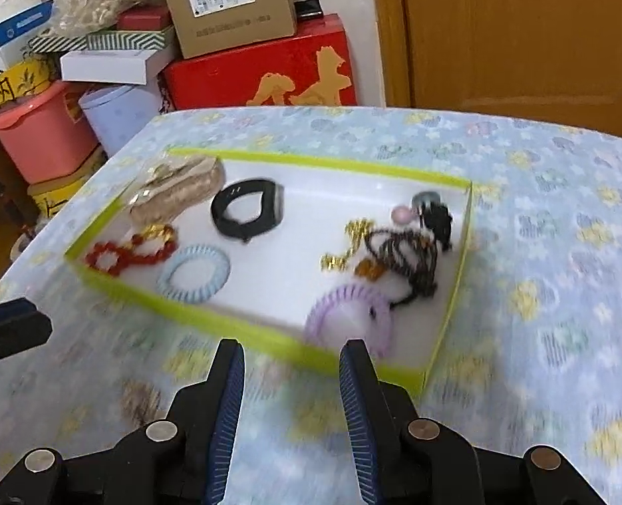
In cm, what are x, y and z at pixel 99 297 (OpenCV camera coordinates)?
(-16.6, 3.6, 29.1)

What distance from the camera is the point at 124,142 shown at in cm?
79.7

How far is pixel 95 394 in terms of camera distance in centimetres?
22.9

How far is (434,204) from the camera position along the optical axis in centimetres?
27.6

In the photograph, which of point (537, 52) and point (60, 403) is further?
point (537, 52)

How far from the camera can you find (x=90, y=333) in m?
0.27

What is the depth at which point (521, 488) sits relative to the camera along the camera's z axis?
6.4cm

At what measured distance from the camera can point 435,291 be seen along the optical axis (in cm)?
23.8

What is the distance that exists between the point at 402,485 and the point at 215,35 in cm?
86.4

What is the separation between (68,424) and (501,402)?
26.1cm

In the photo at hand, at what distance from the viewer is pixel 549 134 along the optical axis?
346 mm

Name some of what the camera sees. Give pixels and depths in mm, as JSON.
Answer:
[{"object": "flowered tabletop", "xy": [590, 336], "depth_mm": 201}, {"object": "green-rimmed tray", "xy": [278, 283], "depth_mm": 271}]

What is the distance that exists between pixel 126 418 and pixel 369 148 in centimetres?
30.0

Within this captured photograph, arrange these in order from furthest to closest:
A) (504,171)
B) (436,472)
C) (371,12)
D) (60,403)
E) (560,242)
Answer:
(371,12) > (504,171) > (560,242) > (60,403) > (436,472)

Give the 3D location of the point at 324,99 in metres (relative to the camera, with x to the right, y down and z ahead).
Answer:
(0.032, -0.336, 0.857)

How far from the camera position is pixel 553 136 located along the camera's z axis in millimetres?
343

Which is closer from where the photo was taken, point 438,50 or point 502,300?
point 502,300

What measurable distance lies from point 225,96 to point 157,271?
64.5 cm
